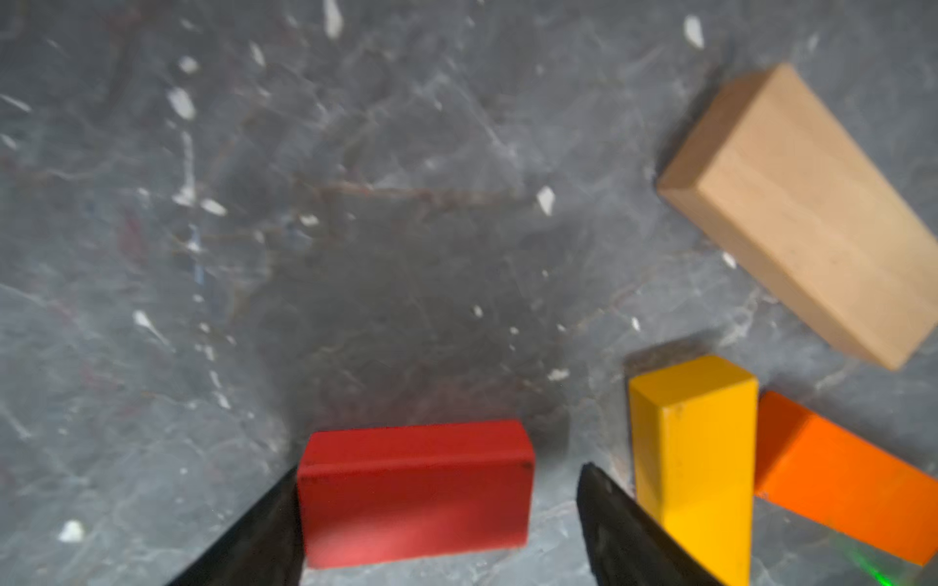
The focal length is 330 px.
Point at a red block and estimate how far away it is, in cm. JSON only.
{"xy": [418, 491], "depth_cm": 8.3}
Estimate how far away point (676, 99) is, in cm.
8.3
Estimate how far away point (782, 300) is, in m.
0.100
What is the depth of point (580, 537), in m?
0.116
